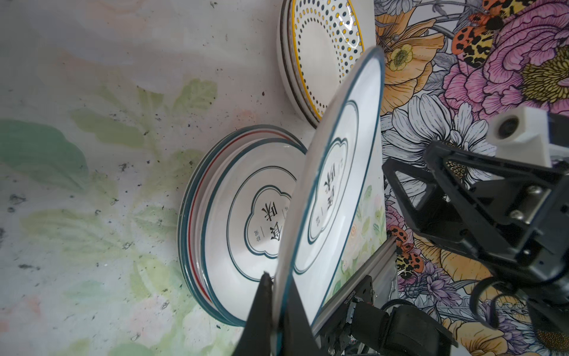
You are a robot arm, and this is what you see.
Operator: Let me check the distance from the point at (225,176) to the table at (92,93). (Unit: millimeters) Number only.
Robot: 110
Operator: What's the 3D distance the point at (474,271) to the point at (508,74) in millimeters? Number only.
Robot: 439
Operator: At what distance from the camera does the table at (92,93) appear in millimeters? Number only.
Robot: 145
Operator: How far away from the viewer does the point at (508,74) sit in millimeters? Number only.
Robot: 431
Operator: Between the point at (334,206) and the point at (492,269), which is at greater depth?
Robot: point at (492,269)
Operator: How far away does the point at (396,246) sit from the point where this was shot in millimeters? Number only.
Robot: 629
